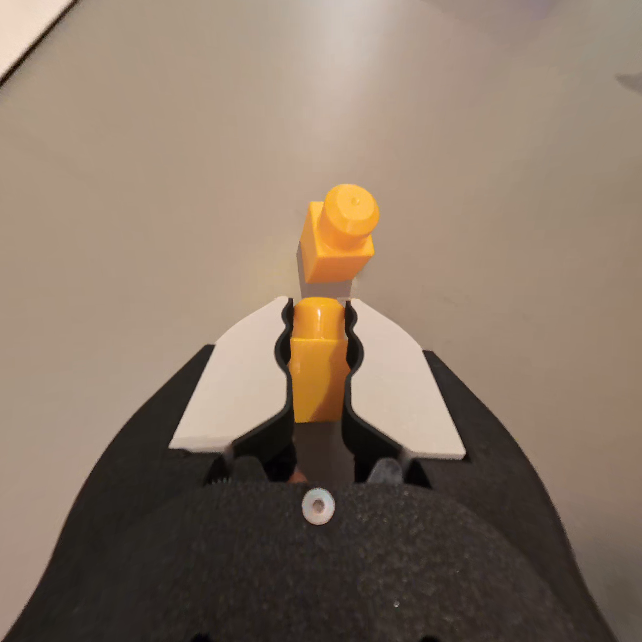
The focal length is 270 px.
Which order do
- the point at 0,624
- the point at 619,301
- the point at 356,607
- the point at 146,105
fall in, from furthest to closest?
the point at 619,301 > the point at 146,105 > the point at 0,624 > the point at 356,607

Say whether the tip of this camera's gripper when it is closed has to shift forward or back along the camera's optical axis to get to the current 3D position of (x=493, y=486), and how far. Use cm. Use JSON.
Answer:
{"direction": "back", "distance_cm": 8.7}

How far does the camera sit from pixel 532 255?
0.21 meters

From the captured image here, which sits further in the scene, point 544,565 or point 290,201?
point 290,201

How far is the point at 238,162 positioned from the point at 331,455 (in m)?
0.19

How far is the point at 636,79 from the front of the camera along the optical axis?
12.23 inches

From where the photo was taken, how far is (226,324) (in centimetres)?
15.4

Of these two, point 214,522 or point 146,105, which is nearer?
point 214,522

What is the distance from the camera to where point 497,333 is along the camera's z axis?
0.19 m

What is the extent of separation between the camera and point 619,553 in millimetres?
175

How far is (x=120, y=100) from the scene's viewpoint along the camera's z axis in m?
0.17

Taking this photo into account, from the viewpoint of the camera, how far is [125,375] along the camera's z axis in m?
0.14

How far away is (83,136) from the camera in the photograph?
0.523 ft

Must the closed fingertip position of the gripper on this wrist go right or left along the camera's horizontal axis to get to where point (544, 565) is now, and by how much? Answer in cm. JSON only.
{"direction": "right", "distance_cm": 3.9}

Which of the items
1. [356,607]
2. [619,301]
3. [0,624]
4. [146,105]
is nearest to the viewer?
[356,607]

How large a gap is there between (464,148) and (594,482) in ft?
0.87

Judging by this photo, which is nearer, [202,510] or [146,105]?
[202,510]

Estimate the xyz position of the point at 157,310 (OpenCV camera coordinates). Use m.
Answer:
(-0.089, -0.006, 0.147)

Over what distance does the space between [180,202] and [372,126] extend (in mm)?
156

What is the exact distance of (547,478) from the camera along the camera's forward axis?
17.5 cm

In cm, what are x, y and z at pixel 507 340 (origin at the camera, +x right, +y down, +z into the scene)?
(13.3, 1.4, 19.2)

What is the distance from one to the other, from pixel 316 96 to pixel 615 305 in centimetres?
29.3

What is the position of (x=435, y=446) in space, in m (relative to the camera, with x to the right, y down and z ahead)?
(0.027, 0.030, 0.064)

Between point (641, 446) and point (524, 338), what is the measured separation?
0.12m

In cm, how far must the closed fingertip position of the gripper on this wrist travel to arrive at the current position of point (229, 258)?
6.4

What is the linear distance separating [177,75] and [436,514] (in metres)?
0.27

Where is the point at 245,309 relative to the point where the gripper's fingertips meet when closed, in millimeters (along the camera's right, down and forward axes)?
(-44, 3, 14)
